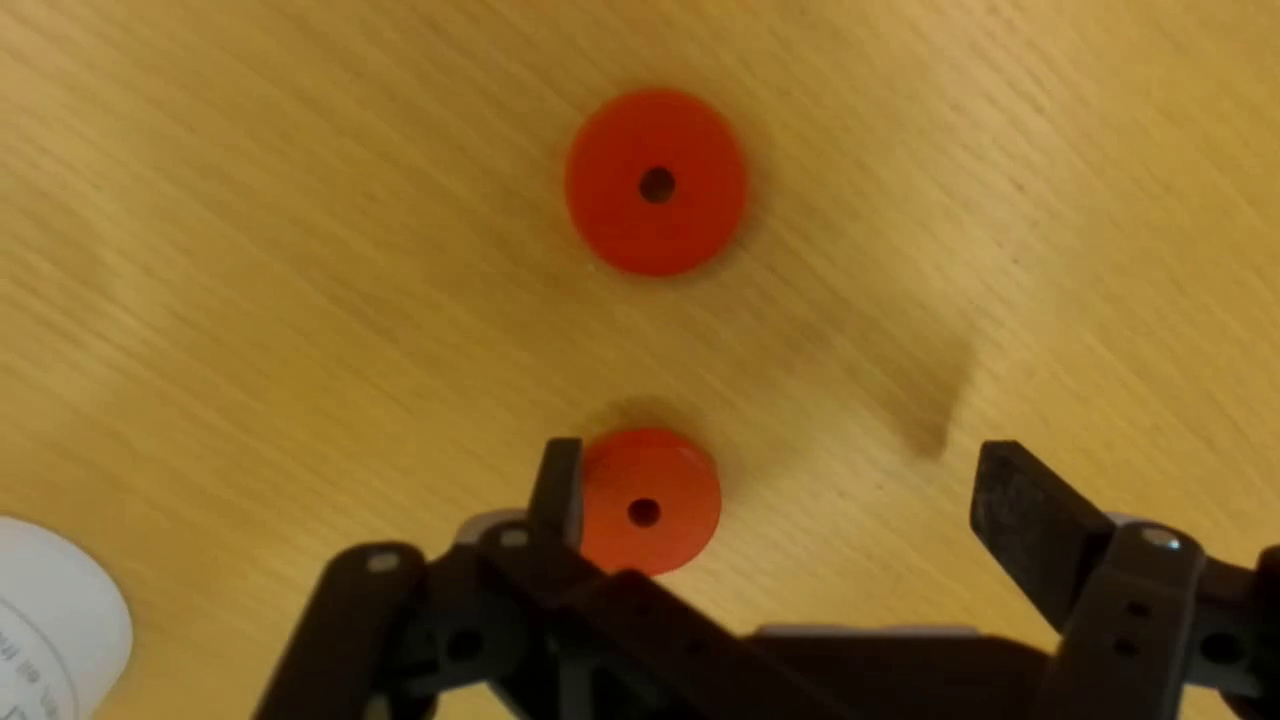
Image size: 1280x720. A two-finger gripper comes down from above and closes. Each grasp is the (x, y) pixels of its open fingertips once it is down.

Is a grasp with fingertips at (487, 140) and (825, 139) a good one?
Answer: Yes

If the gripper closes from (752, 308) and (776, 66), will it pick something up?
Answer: No

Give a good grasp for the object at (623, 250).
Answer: [[520, 216], [794, 148]]

